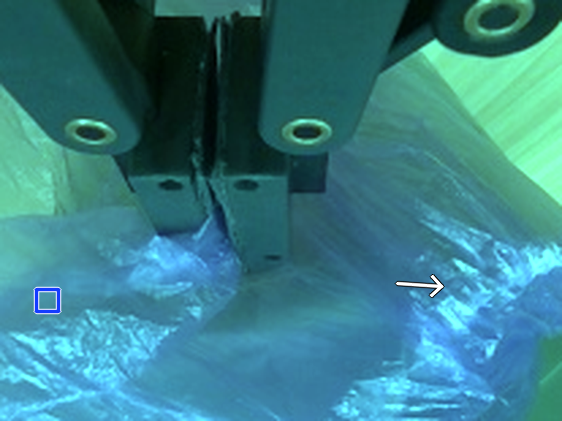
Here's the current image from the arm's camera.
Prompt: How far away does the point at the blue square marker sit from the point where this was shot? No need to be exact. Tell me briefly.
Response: I'd estimate 10 cm.

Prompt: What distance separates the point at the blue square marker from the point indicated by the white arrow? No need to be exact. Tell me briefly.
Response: approx 7 cm

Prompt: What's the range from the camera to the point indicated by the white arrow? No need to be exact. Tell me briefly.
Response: Close to 11 cm.

